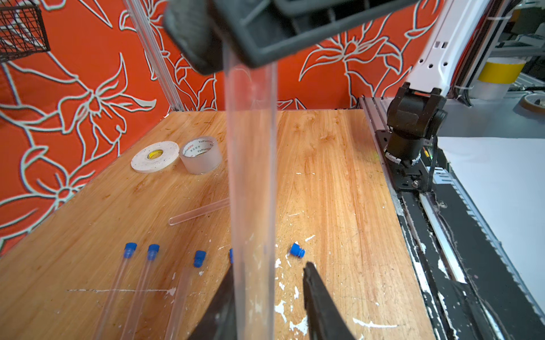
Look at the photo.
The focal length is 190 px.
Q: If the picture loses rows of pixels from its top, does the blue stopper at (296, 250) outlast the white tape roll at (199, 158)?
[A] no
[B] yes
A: [B] yes
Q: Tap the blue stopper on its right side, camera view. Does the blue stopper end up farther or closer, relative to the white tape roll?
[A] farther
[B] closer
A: [B] closer
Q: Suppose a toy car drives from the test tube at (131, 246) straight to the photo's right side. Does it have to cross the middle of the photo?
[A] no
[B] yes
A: [B] yes
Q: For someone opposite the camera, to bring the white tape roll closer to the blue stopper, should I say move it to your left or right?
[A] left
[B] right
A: [A] left
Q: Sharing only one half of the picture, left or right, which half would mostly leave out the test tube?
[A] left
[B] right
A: [B] right
